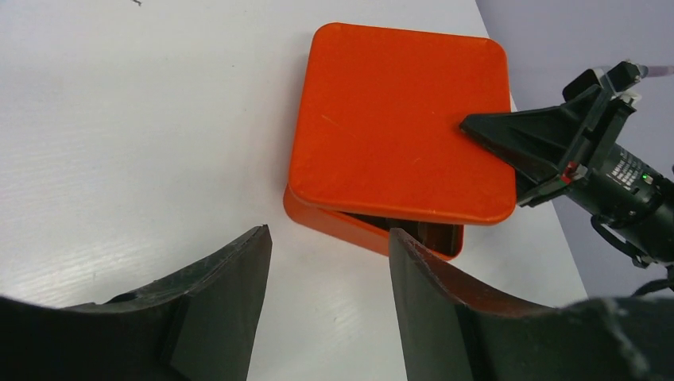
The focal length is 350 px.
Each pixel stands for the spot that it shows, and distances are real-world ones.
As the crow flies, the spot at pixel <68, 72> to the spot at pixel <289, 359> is twenty-nine centimetres.
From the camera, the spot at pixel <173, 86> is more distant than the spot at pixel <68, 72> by four centimetres.
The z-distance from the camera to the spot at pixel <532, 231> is fifty-six centimetres.
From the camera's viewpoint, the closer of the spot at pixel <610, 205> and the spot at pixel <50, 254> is the spot at pixel <50, 254>.
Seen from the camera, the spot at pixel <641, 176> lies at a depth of twenty-seven centimetres.
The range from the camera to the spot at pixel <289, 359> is twenty-nine centimetres.
